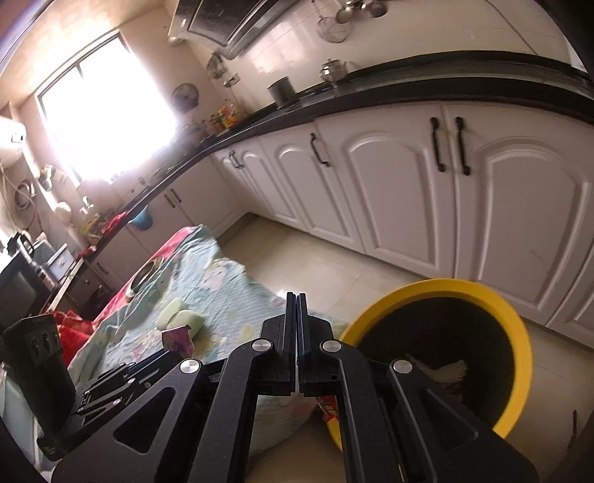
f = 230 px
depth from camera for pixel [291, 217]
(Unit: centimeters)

Around 131.3 centimeters

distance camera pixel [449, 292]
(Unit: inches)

Around 10.3 inches

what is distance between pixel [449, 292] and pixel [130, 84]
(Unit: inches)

Around 106.5 inches

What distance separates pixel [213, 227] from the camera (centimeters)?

Around 174.1 centimeters

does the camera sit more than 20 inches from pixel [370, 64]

Yep

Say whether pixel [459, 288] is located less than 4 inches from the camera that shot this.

Nope

